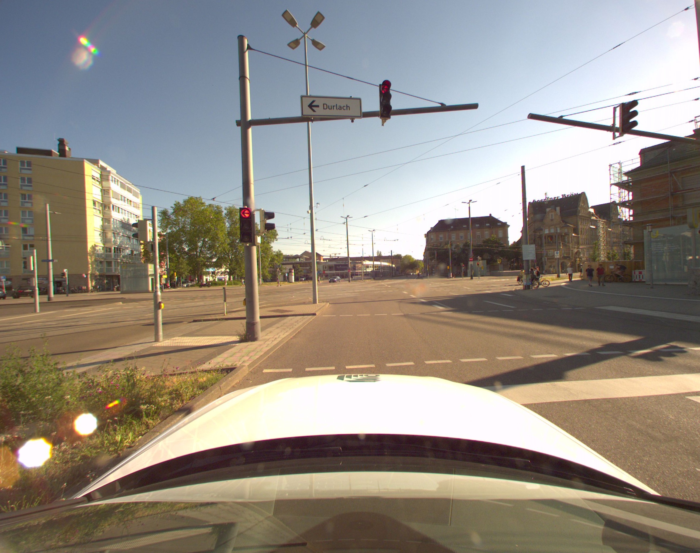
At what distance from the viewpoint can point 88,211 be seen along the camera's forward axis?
46.0 m

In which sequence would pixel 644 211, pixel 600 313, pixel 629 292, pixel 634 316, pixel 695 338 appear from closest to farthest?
pixel 695 338, pixel 634 316, pixel 600 313, pixel 629 292, pixel 644 211

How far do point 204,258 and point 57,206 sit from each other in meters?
23.0

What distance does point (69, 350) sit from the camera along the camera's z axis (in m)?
6.34

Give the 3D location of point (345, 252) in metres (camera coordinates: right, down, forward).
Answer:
(-1.78, -4.39, 51.38)

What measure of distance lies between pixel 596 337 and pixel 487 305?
6.62 m

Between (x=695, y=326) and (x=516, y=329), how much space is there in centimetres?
517

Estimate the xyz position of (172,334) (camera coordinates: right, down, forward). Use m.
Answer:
(-5.35, 1.73, 7.69)

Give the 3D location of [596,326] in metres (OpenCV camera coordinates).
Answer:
(6.95, 1.46, 7.53)

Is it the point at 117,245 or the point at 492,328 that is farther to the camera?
the point at 117,245

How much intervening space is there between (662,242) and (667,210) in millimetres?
9524

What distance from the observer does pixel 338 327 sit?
311 inches

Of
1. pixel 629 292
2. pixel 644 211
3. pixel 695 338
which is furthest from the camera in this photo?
pixel 644 211

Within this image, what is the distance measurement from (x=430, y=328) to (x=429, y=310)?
4.15 m

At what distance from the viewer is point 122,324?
974 centimetres

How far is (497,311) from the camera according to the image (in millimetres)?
10903

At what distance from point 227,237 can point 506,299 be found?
198ft

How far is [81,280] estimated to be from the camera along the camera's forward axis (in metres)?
45.0

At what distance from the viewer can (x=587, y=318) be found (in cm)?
890

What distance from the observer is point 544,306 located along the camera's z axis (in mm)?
12257

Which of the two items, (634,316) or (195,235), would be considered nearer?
(634,316)

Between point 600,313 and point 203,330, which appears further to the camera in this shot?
point 600,313

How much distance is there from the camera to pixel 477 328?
7465mm
